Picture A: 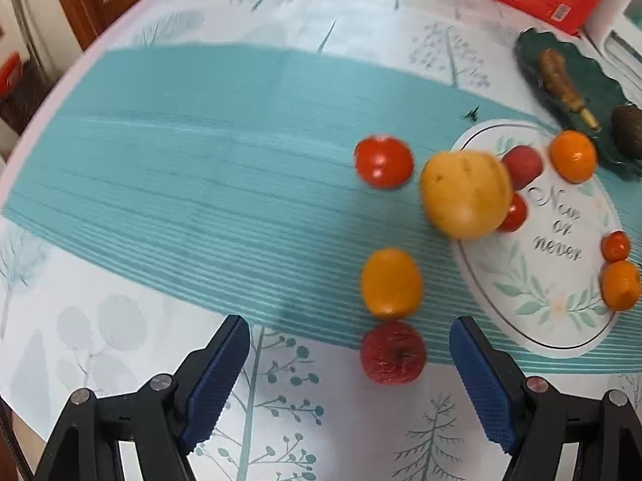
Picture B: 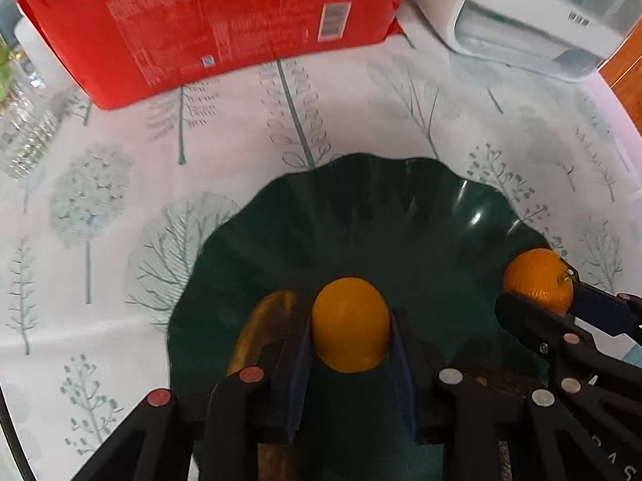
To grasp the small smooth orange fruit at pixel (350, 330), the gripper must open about 2.9 centimetres.
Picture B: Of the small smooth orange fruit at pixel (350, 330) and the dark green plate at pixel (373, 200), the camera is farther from the dark green plate.
